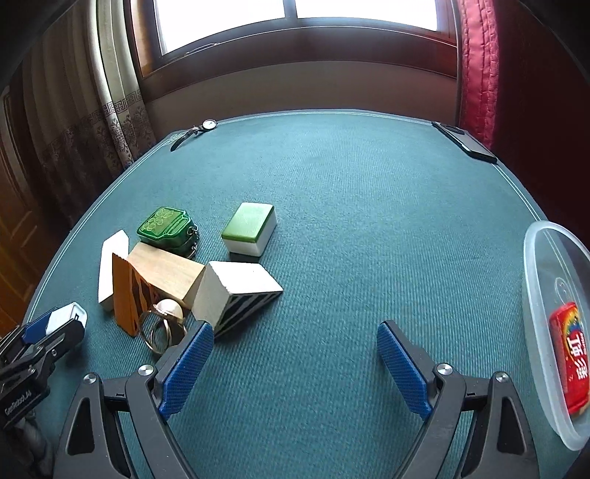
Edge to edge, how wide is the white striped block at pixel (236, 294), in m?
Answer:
Just about 0.041 m.
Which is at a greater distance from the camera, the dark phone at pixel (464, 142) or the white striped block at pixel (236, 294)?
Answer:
The dark phone sits farther back.
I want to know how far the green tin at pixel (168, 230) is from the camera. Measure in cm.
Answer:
About 16.8 cm from the camera.
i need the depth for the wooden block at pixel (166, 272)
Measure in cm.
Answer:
The wooden block at pixel (166, 272) sits about 14.8 cm away.
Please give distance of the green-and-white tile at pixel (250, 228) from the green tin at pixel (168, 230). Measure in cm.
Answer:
It's about 7.6 cm.
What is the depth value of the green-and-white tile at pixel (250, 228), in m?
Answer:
Approximately 0.158 m.
